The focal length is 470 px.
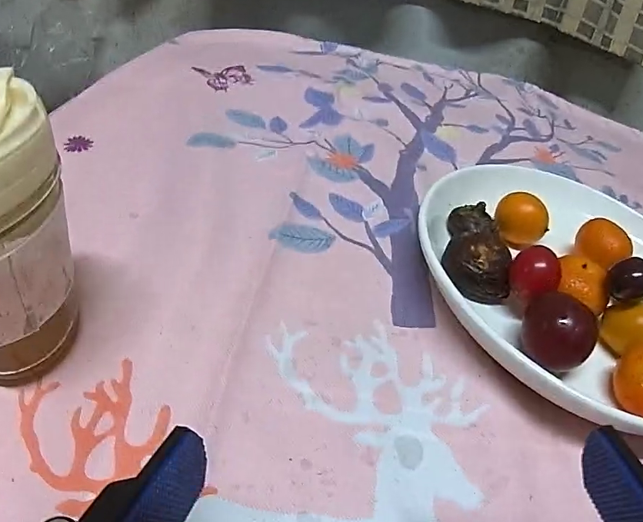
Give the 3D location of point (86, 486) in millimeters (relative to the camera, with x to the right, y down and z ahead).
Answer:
(-97, 85, 156)

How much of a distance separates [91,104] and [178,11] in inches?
30.47

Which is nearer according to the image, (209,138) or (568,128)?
(209,138)

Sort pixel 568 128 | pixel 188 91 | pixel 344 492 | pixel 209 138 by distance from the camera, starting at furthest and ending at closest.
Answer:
1. pixel 568 128
2. pixel 188 91
3. pixel 209 138
4. pixel 344 492

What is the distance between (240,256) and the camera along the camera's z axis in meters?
0.269

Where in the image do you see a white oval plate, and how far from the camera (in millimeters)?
[461,197], 323 millimeters

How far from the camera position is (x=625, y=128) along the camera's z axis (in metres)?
0.606

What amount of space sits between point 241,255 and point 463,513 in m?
0.180

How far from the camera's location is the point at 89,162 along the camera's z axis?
0.322 meters

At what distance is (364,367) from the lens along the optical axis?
22.1 centimetres

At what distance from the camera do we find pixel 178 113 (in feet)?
1.306

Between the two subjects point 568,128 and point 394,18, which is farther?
point 394,18

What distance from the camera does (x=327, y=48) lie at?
0.607 m

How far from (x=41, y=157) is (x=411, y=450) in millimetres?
192

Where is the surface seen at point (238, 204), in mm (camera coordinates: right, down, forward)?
(-55, -38, 308)

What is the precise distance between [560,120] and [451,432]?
53.1 cm

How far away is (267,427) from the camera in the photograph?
7.49 inches

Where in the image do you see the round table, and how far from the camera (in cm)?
[246, 227], 29.0 cm

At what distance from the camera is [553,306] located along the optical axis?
21.1 centimetres
